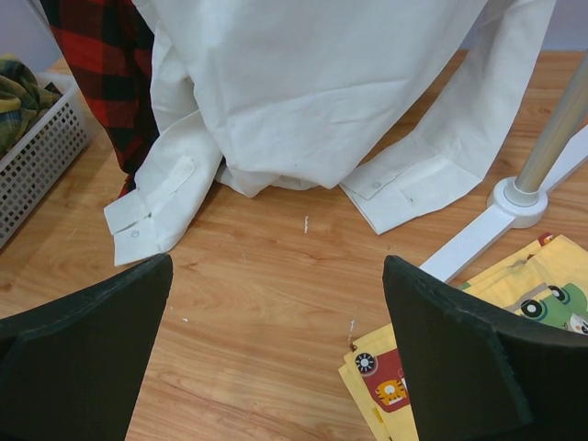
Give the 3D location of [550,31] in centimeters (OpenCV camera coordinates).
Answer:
(42.6, -30.6, 58.1)

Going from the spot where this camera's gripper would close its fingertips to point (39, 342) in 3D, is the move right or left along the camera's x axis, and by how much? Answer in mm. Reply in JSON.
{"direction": "left", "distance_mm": 45}

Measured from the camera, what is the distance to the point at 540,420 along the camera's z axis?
0.062m

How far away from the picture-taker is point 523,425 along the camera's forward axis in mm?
66

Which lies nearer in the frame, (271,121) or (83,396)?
(83,396)

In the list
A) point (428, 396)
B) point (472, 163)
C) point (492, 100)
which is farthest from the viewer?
point (472, 163)

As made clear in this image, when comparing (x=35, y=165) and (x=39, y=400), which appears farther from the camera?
(x=35, y=165)

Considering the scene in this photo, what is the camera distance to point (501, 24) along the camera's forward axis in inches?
15.59

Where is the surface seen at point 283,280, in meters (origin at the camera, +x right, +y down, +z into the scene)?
(-0.009, 0.074, 0.423)

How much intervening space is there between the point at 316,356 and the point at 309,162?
204mm

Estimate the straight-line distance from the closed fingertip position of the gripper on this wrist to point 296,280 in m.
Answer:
0.277

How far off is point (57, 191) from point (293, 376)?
0.489 m

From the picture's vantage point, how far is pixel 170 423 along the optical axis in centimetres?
35.3

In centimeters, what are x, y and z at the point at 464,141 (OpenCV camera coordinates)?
(22.0, -9.8, 45.2)

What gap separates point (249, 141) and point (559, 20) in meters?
0.569

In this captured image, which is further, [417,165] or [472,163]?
[417,165]

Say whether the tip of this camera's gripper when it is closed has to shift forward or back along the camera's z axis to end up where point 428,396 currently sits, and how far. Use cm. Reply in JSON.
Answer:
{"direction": "back", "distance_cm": 4.6}

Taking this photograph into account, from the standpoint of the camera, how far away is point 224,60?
0.312 meters

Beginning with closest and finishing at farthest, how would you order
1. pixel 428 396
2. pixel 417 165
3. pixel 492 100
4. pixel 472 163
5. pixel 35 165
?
pixel 428 396 < pixel 492 100 < pixel 472 163 < pixel 417 165 < pixel 35 165

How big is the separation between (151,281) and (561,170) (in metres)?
0.487

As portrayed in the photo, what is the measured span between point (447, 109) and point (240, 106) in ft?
1.003

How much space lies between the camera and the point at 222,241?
47.0cm

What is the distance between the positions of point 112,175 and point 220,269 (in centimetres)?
28.1

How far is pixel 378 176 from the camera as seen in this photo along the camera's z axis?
0.483 metres

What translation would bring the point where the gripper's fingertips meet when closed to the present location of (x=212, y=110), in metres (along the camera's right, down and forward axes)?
(-0.068, -0.121, 0.189)

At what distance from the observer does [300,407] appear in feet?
1.123

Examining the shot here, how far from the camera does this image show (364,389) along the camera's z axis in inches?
13.39
